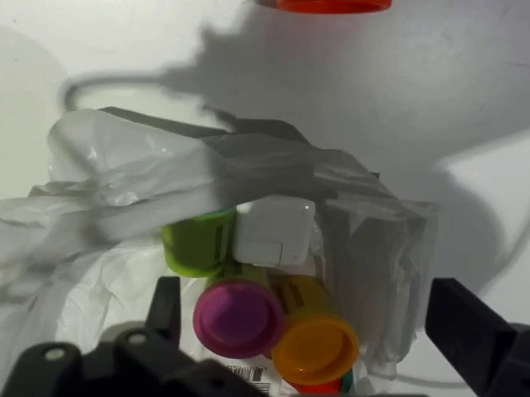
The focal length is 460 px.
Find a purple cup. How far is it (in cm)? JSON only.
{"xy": [239, 321], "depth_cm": 25.9}
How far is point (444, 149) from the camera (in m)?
0.272
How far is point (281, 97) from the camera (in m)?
0.255
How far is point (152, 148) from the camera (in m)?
0.206
